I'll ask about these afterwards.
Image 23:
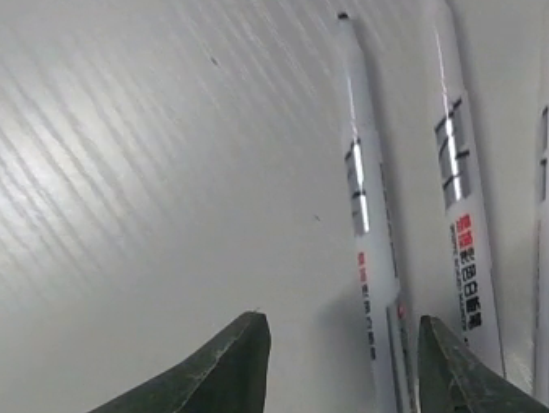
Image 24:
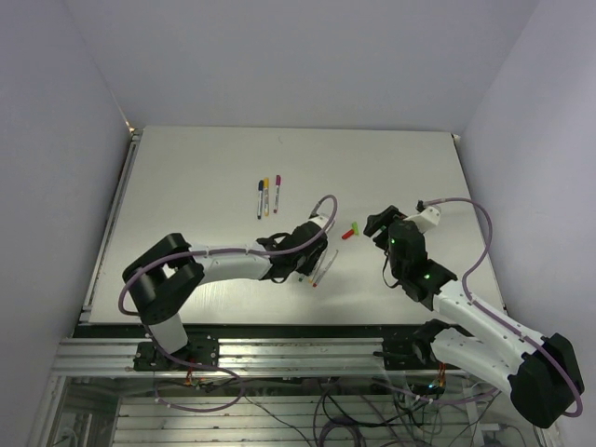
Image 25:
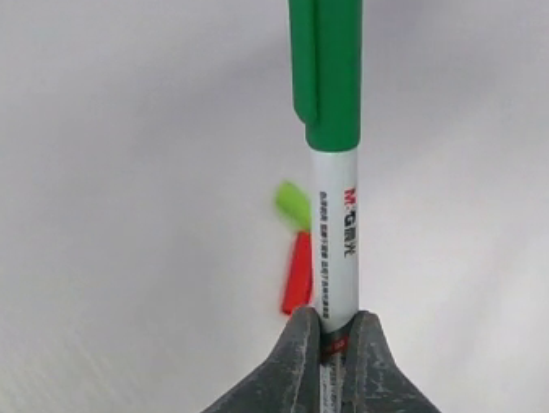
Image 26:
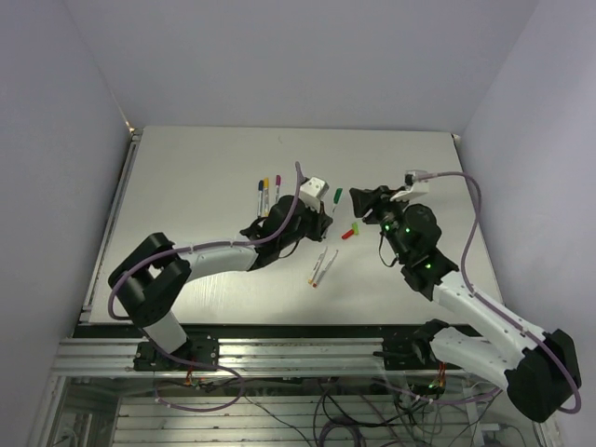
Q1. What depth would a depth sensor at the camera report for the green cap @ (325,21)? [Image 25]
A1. Around 11.3 cm.

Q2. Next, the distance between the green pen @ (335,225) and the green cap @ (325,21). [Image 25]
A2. They're about 4.0 cm apart.

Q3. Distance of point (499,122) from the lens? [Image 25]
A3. About 38.7 cm.

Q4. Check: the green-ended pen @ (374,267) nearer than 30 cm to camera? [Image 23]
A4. yes

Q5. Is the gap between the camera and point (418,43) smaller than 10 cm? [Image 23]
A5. no

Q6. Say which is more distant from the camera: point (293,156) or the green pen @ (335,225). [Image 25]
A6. Point (293,156) is further.

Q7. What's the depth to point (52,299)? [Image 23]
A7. Roughly 18.8 cm.

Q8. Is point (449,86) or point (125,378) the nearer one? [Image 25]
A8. Point (125,378) is in front.

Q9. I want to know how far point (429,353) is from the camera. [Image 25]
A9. Maybe 30.9 cm.

